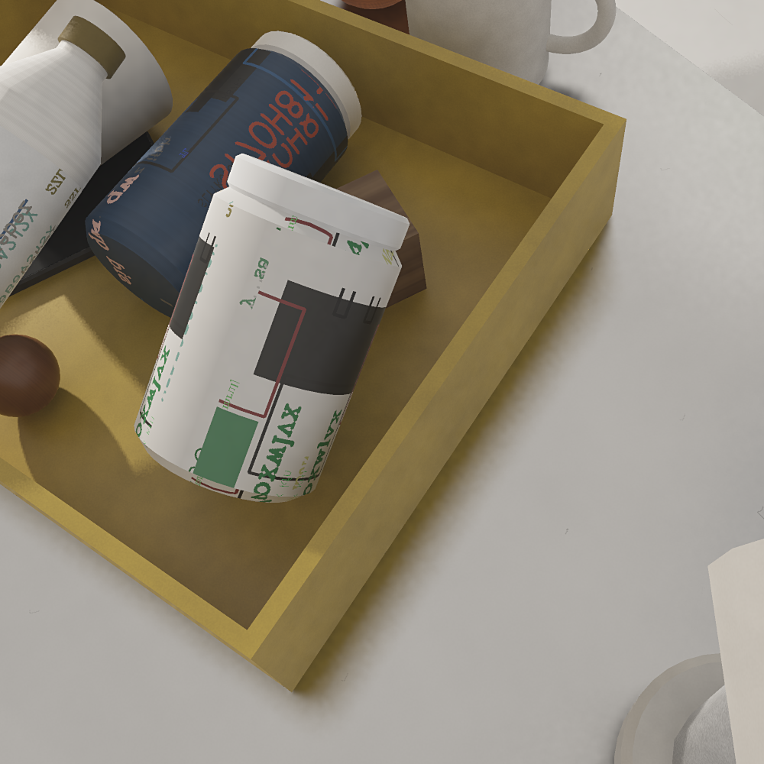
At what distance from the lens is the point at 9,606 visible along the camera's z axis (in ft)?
1.495

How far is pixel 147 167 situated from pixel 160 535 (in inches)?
7.16

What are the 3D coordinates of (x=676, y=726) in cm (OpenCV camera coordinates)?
(11.3, 13.3, 36.3)

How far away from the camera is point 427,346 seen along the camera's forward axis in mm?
490

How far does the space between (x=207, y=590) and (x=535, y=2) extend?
0.350 meters

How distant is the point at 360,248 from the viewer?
1.238ft

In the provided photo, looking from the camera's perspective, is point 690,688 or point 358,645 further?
point 358,645

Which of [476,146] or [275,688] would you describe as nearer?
[275,688]

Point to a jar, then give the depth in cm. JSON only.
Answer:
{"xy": [195, 157], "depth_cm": 46.5}

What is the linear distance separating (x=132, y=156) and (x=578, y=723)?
1.313 feet

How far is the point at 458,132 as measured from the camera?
52.5 centimetres

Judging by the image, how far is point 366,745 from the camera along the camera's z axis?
1.335ft

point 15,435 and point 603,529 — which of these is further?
point 15,435

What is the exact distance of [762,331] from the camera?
18.66 inches

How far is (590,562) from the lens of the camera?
0.431m

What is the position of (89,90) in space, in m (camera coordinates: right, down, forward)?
(-0.141, -0.140, 0.452)

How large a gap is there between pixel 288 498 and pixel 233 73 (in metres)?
0.230

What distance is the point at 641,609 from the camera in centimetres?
41.9
